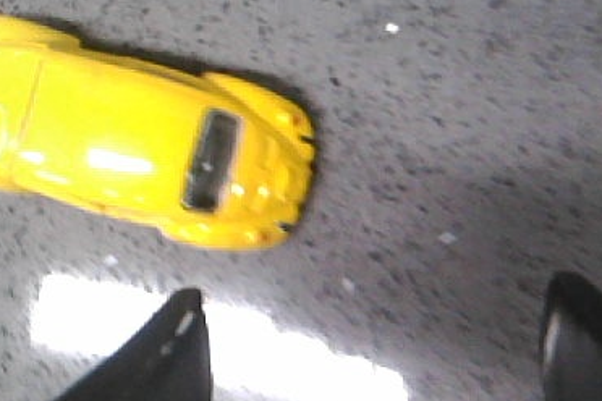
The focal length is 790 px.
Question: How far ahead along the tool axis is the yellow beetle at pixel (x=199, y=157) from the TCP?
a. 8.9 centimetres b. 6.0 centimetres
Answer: a.

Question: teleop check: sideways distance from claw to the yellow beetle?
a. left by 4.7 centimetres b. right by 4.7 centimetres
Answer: a.

